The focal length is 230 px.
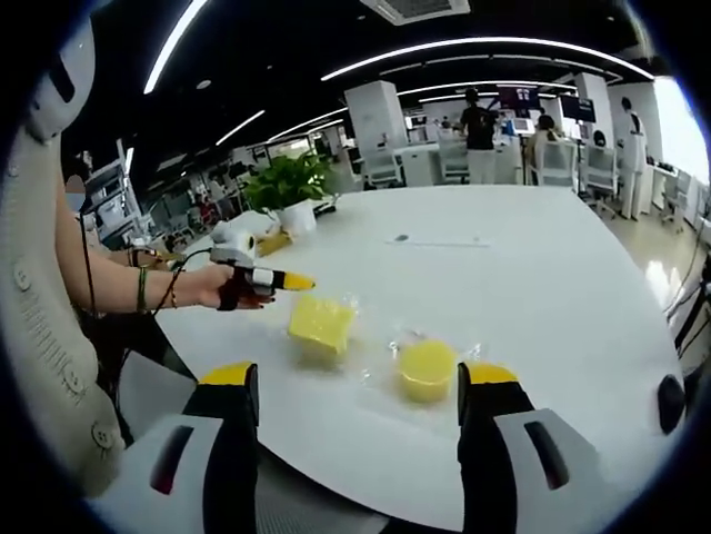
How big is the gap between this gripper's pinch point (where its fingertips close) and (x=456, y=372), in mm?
196

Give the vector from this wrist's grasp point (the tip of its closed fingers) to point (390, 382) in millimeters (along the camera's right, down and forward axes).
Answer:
(34, 111, 168)

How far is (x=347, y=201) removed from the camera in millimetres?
1201

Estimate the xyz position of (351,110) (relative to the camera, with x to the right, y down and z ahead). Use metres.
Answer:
(-0.151, -3.757, 4.895)

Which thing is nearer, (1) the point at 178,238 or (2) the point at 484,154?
(2) the point at 484,154

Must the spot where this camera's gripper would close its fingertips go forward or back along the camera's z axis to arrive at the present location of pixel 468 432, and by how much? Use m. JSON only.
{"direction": "back", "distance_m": 0.063}

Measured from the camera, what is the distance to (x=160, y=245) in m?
3.903

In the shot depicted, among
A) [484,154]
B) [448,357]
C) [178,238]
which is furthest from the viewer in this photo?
[178,238]

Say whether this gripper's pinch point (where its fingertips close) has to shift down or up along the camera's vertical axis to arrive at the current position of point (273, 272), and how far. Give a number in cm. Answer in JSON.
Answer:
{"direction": "up", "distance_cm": 4.2}

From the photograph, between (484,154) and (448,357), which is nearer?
(448,357)

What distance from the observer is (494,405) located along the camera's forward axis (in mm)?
64

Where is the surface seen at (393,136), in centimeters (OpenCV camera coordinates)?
(85.0, -298.8, 489.9)

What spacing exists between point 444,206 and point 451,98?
589.7 centimetres

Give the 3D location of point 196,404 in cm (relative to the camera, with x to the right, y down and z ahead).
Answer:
(-6.3, 5.5, 6.2)

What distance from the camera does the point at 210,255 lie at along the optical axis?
1.119 ft

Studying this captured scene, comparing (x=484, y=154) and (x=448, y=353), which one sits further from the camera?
(x=484, y=154)

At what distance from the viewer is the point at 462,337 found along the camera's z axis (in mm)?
325

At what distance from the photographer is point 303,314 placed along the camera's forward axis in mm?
348

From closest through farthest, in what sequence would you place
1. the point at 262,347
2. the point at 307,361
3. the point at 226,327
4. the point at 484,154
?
the point at 307,361
the point at 262,347
the point at 226,327
the point at 484,154

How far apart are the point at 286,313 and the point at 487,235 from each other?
0.549m

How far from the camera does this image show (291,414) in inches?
10.91

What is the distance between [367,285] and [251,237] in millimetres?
264

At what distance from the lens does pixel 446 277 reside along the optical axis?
1.522 ft

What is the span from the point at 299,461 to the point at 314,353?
0.597 feet

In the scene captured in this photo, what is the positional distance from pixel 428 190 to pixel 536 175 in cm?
186.2

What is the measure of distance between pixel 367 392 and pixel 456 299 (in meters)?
0.230

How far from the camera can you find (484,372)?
87 millimetres
